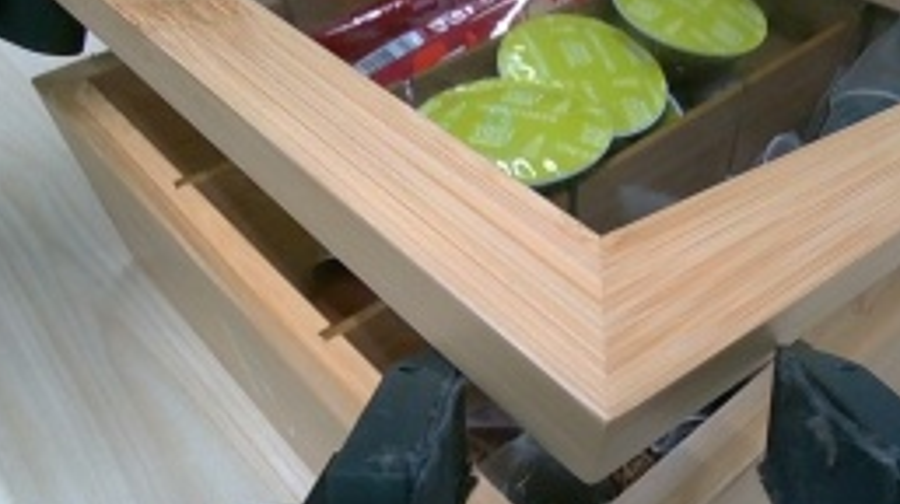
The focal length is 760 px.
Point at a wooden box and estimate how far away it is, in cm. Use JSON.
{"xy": [323, 162], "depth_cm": 10.7}
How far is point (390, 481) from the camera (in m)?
0.069
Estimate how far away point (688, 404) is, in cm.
8.9
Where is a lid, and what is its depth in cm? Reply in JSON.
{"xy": [572, 50], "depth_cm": 23.4}
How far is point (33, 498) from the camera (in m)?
0.218
